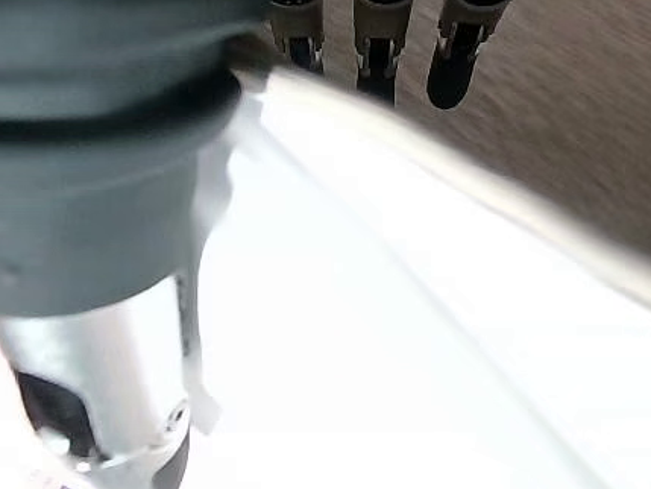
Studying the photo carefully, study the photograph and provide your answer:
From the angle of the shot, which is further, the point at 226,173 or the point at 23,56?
the point at 226,173

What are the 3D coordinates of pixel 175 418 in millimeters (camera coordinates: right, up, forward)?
(-29, -33, 92)

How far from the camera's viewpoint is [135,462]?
3.59 inches

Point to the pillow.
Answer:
(457, 427)

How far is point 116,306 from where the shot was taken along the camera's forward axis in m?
0.074

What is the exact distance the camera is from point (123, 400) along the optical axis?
0.084m

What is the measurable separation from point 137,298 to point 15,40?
0.131 ft

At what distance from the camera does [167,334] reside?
83 mm

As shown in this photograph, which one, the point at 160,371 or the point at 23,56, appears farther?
the point at 160,371

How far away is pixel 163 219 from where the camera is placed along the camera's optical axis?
2.83 inches

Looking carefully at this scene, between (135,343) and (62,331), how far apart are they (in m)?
0.011

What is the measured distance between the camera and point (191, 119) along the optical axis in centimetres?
6.4

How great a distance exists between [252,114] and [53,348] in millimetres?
53

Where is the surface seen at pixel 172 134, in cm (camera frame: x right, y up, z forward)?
(-2.0, 1.5, 6.3)

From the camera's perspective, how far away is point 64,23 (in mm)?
50

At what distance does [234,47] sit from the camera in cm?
8.3
